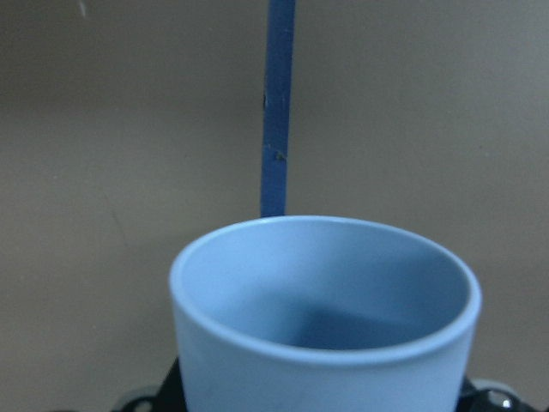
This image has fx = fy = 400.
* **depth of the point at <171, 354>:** 17.5 centimeters
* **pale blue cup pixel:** <325, 336>
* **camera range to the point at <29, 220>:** 16.6 centimeters
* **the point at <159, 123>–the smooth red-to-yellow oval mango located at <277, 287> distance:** smooth red-to-yellow oval mango not found
